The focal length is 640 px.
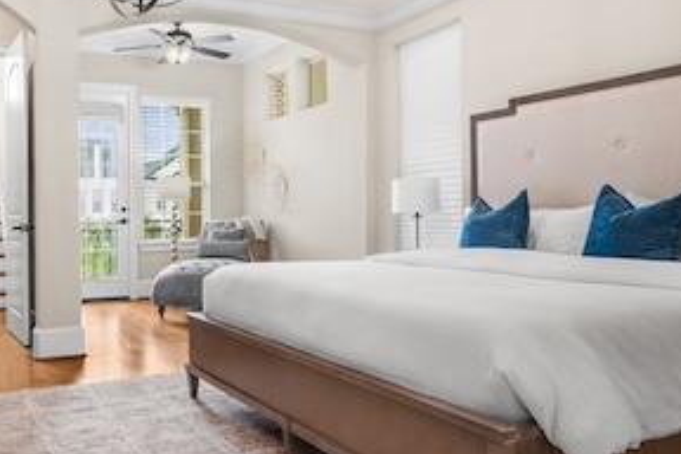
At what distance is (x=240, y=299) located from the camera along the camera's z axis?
291cm

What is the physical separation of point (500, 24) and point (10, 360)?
3999mm

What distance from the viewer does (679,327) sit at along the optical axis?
2100 mm

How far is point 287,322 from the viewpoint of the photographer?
8.40 feet

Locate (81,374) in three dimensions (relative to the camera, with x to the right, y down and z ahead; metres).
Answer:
(-1.60, 0.91, 3.74)

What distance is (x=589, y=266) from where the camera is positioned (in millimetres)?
2747

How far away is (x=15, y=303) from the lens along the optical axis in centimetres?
469

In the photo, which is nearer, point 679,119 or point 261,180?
point 679,119

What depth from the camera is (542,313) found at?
1920mm

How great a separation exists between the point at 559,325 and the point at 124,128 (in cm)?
622

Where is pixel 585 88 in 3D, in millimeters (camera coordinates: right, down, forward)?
(1315, -784, 3961)

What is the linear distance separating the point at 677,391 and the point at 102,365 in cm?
320

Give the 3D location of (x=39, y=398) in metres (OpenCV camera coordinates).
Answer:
(-1.61, 0.92, 3.21)

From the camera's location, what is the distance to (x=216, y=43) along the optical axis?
6.42m

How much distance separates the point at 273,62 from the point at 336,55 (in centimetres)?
200

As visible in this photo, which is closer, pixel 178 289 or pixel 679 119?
pixel 679 119

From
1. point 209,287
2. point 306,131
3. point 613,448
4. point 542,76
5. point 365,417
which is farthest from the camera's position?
point 306,131

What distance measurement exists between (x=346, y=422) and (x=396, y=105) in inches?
147

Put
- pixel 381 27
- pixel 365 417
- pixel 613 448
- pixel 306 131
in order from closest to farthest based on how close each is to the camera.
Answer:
pixel 613 448, pixel 365 417, pixel 381 27, pixel 306 131

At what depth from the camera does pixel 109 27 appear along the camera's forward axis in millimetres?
4487

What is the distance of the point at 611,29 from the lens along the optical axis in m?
3.95

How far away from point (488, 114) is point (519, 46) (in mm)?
464

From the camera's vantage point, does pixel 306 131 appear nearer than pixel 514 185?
No
